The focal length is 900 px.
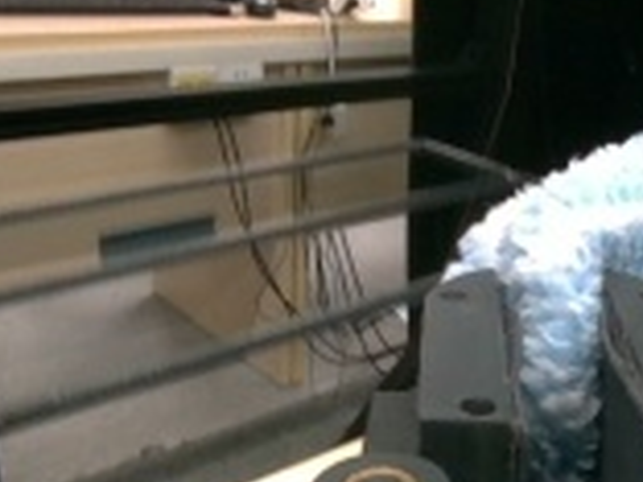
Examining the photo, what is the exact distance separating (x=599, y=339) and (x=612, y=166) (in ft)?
0.10

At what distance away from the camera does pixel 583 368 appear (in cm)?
9.4

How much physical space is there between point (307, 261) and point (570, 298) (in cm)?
166.4

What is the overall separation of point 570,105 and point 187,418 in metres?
0.93

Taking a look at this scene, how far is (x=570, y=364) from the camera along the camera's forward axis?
0.09 m

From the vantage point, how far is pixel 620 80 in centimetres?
145.4

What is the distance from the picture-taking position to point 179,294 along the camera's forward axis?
213.6cm

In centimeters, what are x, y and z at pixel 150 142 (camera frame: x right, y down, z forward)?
(-27.1, -15.9, 153.4)

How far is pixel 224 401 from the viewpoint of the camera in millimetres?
1816

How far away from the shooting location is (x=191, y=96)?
117.3cm

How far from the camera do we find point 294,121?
1.63 m

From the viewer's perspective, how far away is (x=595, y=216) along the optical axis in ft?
0.35

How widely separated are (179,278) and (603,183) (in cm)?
202.3

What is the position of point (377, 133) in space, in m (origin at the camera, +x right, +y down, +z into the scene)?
(0.114, -0.206, 1.759)

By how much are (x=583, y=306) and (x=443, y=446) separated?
0.099 ft

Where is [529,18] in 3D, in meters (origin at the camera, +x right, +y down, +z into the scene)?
(0.332, -0.352, 1.406)

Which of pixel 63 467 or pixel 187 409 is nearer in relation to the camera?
pixel 63 467

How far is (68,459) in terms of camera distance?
1642 mm

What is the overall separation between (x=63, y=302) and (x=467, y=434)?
7.239 ft

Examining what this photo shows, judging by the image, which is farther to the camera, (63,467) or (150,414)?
(150,414)
